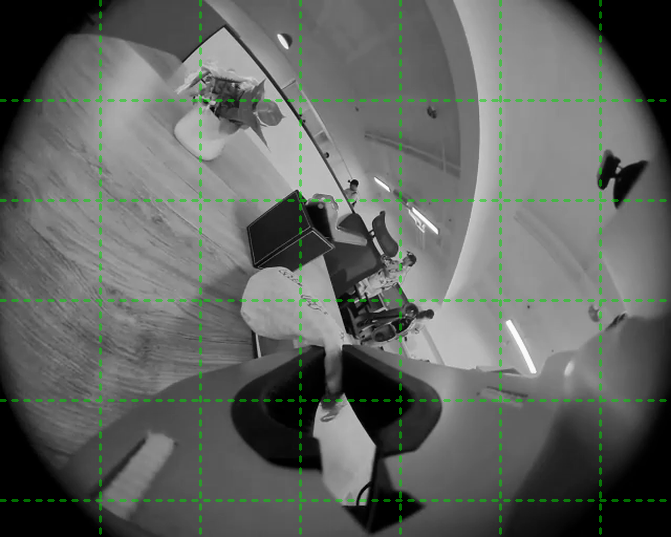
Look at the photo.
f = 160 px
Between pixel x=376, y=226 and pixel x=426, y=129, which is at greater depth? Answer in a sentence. In terms of distance to the camera, between pixel x=376, y=226 and pixel x=426, y=129 the larger belongs to pixel x=426, y=129.
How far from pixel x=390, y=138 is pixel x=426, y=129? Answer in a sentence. The 3D distance between pixel x=426, y=129 and pixel x=390, y=138 comes to 143.1cm.
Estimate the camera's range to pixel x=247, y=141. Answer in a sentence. Relative to the camera, pixel x=247, y=141 sits at a depth of 47.1cm.
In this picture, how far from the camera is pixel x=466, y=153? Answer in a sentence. In this image, the depth of pixel x=466, y=153 is roughly 102.9cm.
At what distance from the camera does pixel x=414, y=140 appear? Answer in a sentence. From the lens, pixel x=414, y=140 is about 264.1cm away.
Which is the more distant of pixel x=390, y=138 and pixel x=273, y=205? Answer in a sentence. Ranking pixel x=390, y=138 and pixel x=273, y=205 by depth, the farther comes out as pixel x=390, y=138.
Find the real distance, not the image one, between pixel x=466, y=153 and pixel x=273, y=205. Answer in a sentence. distance from pixel x=466, y=153 to pixel x=273, y=205 is roughly 175.5cm
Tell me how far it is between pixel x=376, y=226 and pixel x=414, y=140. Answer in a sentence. The 3D distance between pixel x=376, y=226 and pixel x=414, y=140 comes to 328.0cm.
